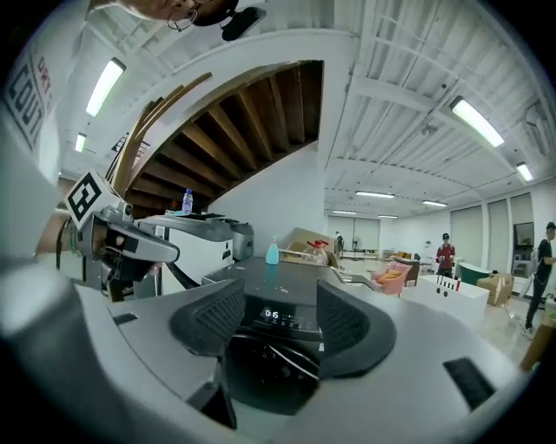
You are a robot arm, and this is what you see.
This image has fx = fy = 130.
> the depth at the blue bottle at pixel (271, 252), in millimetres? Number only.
826
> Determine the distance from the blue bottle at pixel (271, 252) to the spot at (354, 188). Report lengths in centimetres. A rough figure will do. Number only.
393
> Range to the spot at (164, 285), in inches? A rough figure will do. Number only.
23
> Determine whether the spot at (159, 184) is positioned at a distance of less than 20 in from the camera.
Nope.
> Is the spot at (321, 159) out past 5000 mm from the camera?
Nope.
